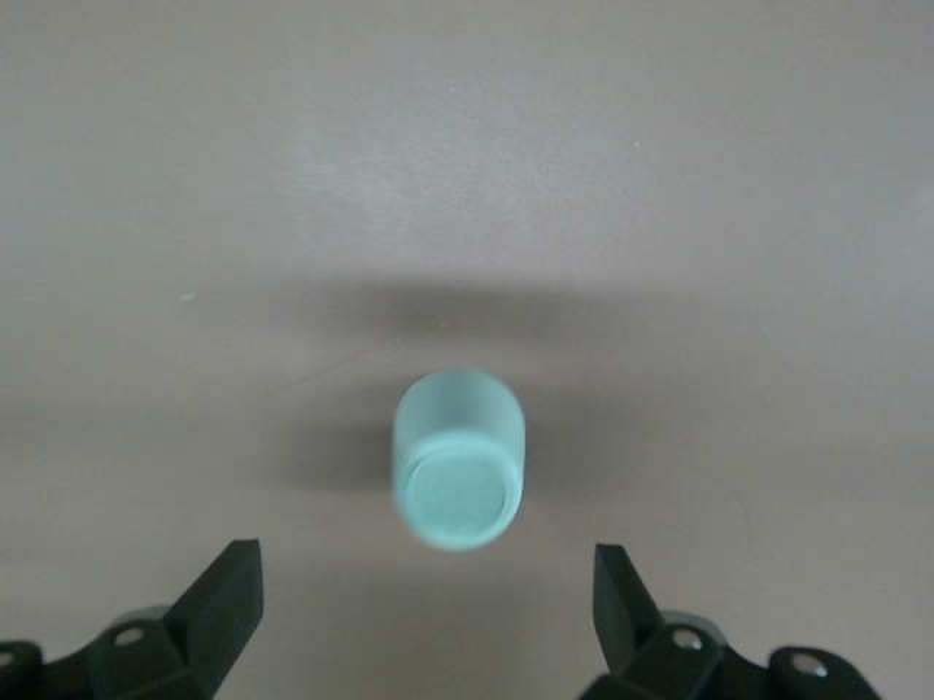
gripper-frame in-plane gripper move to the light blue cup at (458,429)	7 millimetres to the right; 18 millimetres up
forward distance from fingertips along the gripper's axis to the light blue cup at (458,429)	78 millimetres
